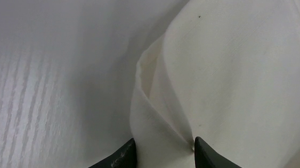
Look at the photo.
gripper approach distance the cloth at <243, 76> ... 2.0 inches
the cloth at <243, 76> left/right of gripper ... right
